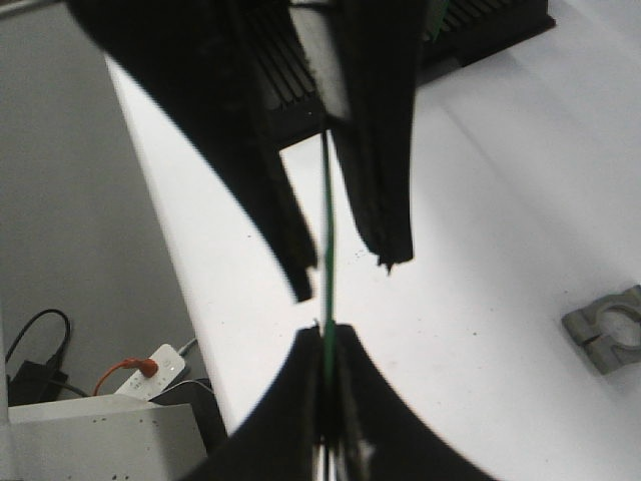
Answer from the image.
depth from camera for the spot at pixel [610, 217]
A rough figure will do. approximately 13 in
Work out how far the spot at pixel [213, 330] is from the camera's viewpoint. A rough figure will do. approximately 13 in
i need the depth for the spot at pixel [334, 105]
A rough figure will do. approximately 4 in
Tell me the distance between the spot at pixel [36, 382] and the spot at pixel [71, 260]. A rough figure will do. approximately 13 in
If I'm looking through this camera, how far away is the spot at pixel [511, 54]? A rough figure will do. approximately 17 in
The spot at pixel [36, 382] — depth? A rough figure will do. approximately 44 in
